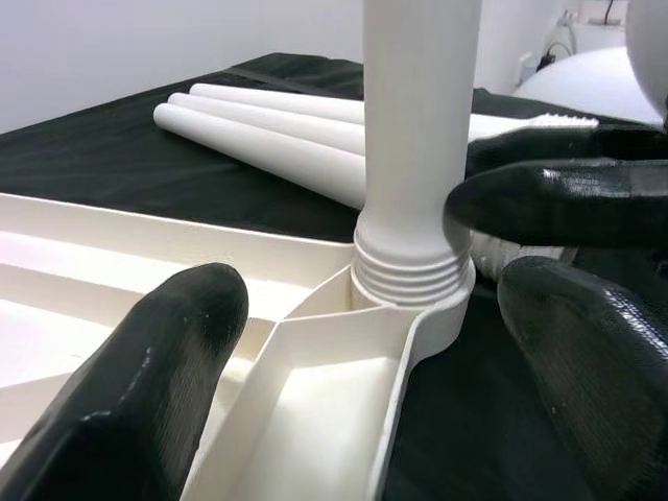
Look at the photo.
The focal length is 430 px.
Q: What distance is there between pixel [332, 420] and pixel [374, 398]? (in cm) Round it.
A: approx 2 centimetres
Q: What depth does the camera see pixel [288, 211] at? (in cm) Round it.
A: Maybe 29 centimetres.
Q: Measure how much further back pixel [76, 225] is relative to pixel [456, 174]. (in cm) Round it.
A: Looks like 11 centimetres.
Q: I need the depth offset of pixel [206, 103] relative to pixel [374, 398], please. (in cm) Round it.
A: It's 21 centimetres farther away.
